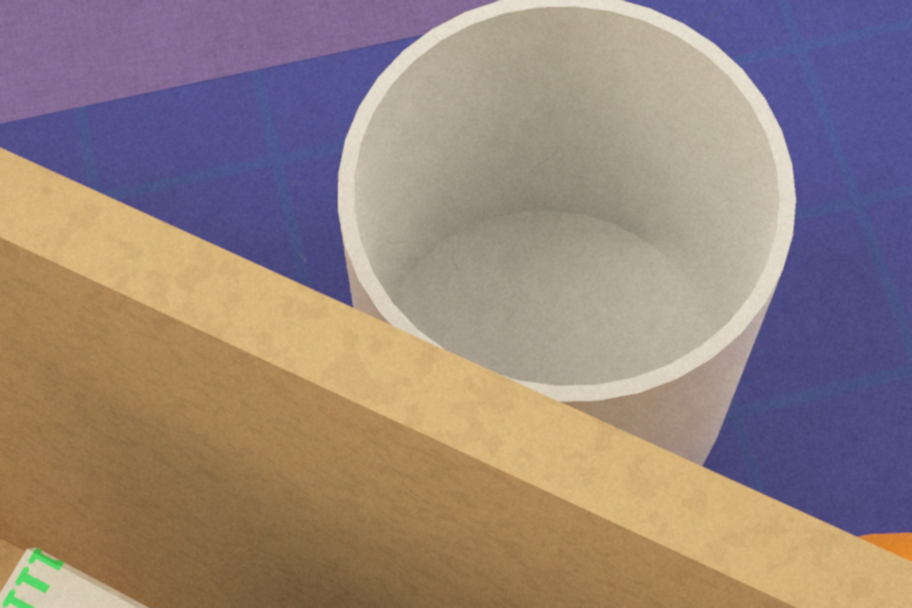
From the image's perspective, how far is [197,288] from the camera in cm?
18.9

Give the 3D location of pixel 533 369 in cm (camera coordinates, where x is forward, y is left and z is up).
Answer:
(41.6, -1.8, -1.5)

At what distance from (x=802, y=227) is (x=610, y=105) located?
78 mm

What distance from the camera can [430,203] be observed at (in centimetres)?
40.5

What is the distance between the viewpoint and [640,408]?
326mm

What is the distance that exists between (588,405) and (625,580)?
4.90 inches

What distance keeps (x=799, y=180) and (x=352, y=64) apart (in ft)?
0.39

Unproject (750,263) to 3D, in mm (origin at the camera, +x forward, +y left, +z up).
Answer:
(367, -61, 8)

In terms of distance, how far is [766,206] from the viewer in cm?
34.6

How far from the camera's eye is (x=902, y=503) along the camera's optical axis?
1.334 ft

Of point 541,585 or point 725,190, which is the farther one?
point 725,190

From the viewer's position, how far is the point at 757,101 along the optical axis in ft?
1.12

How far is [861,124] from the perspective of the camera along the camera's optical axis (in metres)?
0.45

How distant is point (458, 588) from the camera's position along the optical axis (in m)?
0.23

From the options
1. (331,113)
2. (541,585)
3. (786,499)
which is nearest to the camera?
(541,585)

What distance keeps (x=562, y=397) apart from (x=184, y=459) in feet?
0.30

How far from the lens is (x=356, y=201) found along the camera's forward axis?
341mm

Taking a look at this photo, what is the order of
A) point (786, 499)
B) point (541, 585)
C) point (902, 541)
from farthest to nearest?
point (786, 499) > point (902, 541) > point (541, 585)

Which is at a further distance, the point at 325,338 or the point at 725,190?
the point at 725,190

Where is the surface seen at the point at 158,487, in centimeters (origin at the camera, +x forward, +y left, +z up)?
(26.9, 4.5, -2.8)

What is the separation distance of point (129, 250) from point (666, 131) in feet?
0.68

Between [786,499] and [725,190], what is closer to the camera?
[725,190]

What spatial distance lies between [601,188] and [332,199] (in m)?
0.07
